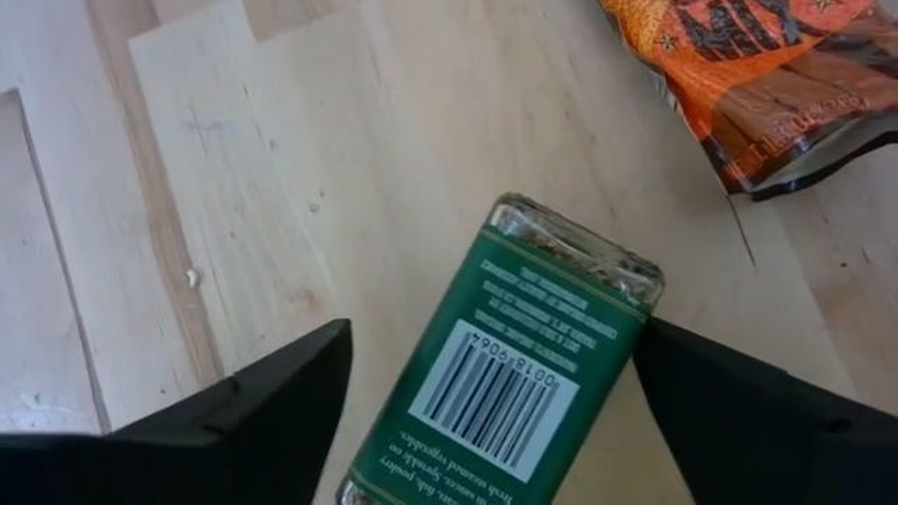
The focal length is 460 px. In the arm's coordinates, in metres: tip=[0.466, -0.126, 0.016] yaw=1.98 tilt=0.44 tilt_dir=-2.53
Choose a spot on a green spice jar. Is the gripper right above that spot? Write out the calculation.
Green spice jar: at (522, 352)
Spot straight below the gripper: (495, 336)
Offset right in the picture: about 0.006 m
Offset up in the picture: about -0.003 m
Picture right, in the arm's axes = (cos(yaw), sin(yaw)) = (cos(1.98), sin(1.98)) = (-0.398, 0.917)
Picture up, in the arm's axes = (-sin(yaw), cos(yaw)) = (-0.917, -0.398)
Move = offset right * picture right + offset up * picture up = 0.006 * (-0.398, 0.917) + (-0.003) * (-0.917, -0.398) = (0.000, 0.007) m
Target = tip + move = (0.466, -0.126) + (0.000, 0.007) = (0.466, -0.119) m
Distance to move = sqrt(0.000^2 + 0.007^2) = 0.007 m
Lined up (within 0.02 m)? 0.007 < 0.02, so yes
